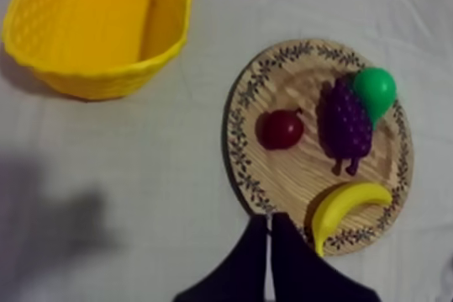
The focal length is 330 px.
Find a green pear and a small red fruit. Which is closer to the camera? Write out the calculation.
Green pear: at (372, 87), depth: about 44.4 cm
Small red fruit: at (280, 129), depth: about 39.6 cm
Comparison: 39.6 < 44.4
Answer: small red fruit
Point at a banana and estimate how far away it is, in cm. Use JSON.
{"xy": [331, 208], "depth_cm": 40.9}
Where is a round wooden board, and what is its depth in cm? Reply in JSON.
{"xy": [295, 183], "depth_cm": 43.6}
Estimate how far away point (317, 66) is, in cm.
48.2
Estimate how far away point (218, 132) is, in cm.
41.0
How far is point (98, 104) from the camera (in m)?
0.354
